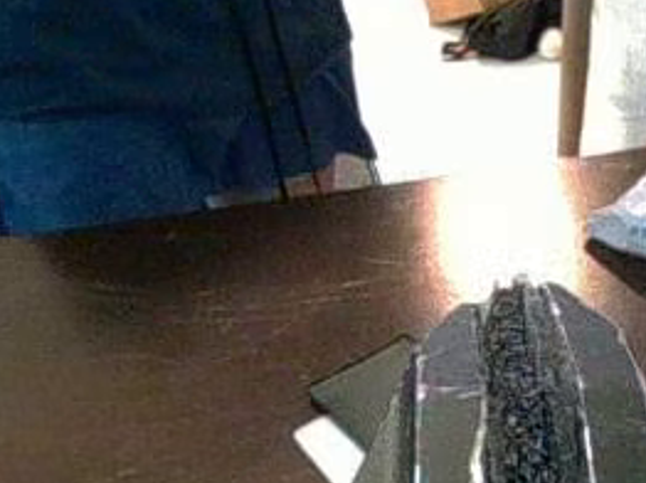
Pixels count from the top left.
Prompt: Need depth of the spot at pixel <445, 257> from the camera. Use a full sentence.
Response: Judging by eye, the spot at pixel <445, 257> is 20.3in from the camera.

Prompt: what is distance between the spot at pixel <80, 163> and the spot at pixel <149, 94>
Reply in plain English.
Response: Straight-line distance, the spot at pixel <80, 163> to the spot at pixel <149, 94>: 2.8in.

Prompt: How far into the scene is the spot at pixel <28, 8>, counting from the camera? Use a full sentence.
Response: Measured from the camera, the spot at pixel <28, 8> is 26.7in away.

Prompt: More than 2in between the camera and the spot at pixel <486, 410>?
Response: Yep

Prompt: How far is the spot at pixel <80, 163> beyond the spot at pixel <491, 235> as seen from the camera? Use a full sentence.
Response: The depth gap between the spot at pixel <491, 235> and the farther spot at pixel <80, 163> is 8.0in.

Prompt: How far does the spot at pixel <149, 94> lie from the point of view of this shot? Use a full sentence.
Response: From the lens, the spot at pixel <149, 94> is about 28.4in away.

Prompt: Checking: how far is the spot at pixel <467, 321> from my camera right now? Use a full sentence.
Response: The distance between the lens and the spot at pixel <467, 321> is 3.8in.

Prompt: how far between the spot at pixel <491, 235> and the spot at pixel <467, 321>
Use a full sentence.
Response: The Euclidean distance from the spot at pixel <491, 235> to the spot at pixel <467, 321> measures 17.0in.

